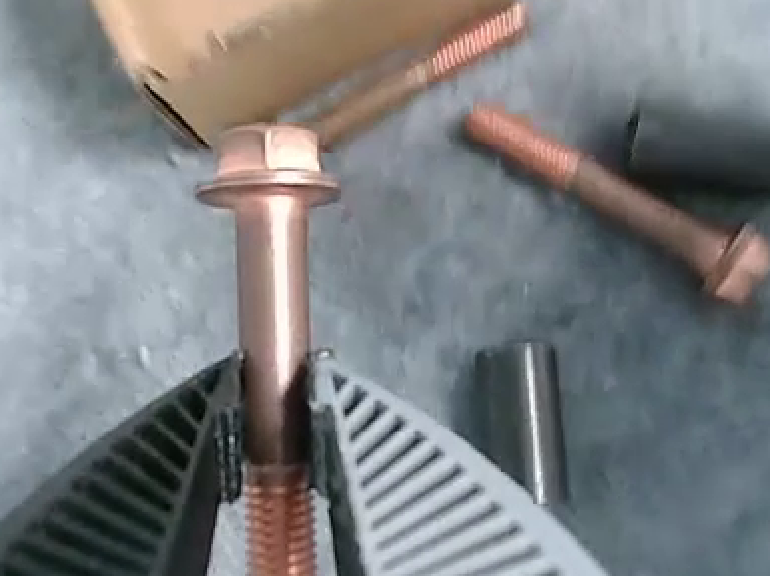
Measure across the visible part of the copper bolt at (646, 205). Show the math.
Real size ≈ 7.3 cm
Opposite edges: (493, 105), (760, 280)
Size in the image = sqrt((760 - 493)^2 + (280 - 105)^2) = 319 px
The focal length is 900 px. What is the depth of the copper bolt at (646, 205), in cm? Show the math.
Distance from the camera = focal length * real size / size in the image = 900 * 7.3 / 319 = 20.6 cm
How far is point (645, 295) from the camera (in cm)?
21.2
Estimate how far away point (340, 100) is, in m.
0.235
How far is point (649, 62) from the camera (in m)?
0.224
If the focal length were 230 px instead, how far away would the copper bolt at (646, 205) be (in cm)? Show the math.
Distance from the camera = focal length * real size / size in the image = 230 * 7.3 / 319 = 5.3 cm
